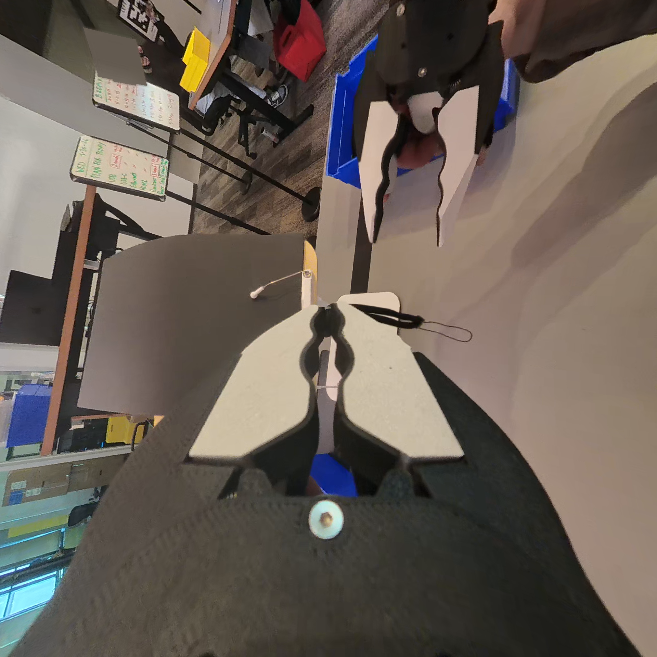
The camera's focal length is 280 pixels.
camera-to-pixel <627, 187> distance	29.9 cm
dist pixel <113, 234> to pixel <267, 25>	278.4 cm
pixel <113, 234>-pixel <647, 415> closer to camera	Pixel <647, 415>
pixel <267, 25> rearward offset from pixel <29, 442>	147.8 cm
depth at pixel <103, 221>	129.1 cm
